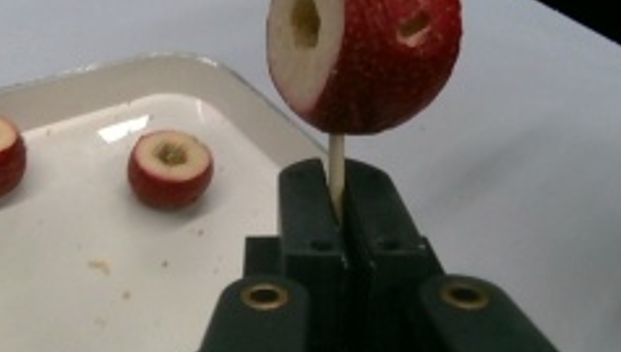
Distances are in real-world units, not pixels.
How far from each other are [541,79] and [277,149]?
21.5 cm

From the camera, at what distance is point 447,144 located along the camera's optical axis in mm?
283

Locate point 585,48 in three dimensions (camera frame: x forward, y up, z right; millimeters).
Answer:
(429, 94, 200)

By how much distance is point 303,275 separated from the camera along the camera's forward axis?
77mm

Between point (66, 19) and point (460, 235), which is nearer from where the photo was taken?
point (460, 235)

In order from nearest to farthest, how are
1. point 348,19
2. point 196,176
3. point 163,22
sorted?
point 348,19, point 196,176, point 163,22

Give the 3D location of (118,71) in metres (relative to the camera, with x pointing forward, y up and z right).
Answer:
(0.228, 0.043, -0.079)

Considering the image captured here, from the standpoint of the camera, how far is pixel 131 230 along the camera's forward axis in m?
0.187

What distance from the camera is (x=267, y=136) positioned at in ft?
0.766

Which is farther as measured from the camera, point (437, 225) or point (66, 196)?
point (437, 225)

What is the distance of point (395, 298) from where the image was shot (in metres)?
0.076

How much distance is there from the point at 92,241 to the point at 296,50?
0.127m

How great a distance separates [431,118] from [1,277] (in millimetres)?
214

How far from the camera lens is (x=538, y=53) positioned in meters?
0.397

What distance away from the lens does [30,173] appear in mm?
193

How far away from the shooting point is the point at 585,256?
0.248 metres

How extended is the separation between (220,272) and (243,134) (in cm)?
7.4

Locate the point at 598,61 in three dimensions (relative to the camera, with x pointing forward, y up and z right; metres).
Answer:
(0.414, 0.081, 0.203)

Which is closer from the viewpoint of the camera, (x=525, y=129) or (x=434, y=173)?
(x=434, y=173)

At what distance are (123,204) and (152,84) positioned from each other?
69 mm

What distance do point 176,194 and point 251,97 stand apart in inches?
2.61

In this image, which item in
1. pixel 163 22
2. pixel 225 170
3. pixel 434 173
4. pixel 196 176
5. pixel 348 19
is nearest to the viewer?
pixel 348 19

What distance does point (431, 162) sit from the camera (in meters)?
0.269
